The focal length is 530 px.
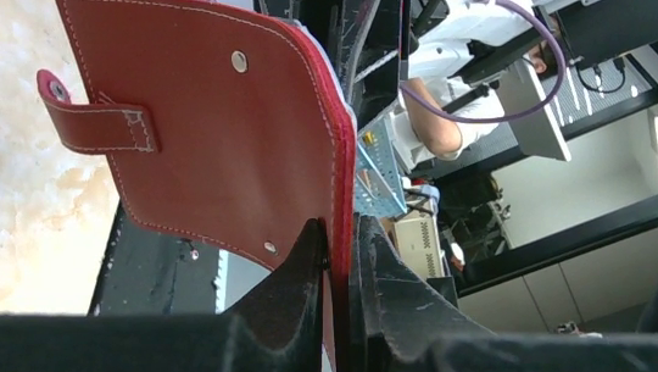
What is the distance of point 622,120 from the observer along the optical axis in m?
4.913

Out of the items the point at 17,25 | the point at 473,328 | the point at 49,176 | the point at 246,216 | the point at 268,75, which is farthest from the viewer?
the point at 17,25

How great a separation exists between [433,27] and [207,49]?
0.876 ft

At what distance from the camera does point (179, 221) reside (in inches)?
8.14

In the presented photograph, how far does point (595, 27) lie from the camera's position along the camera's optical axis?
89.7cm

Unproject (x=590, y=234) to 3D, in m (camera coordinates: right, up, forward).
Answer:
(2.109, -0.391, 4.189)

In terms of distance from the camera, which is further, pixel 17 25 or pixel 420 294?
pixel 17 25

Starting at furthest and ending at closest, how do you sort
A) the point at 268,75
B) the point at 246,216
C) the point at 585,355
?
the point at 246,216 → the point at 268,75 → the point at 585,355

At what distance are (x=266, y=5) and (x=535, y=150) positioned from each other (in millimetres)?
1059

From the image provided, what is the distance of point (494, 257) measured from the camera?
4.582 meters

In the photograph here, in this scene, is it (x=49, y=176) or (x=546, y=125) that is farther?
(x=546, y=125)

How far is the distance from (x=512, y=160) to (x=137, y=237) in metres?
4.978

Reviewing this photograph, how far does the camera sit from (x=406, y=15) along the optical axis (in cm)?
23.8

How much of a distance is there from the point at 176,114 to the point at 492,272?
4580 mm

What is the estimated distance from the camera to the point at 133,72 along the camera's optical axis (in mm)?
171

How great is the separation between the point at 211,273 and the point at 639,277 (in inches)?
175.68

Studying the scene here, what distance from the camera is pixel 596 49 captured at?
0.905 meters

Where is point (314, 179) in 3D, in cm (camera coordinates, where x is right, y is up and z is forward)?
(-0.4, 0.2, 13.8)

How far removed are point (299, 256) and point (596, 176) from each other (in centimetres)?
544.1

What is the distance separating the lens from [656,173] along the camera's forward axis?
4.609 metres

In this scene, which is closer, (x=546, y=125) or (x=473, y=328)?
(x=473, y=328)

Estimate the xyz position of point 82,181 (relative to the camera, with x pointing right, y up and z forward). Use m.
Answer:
(-0.179, 0.004, 0.386)

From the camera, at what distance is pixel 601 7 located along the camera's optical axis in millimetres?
887
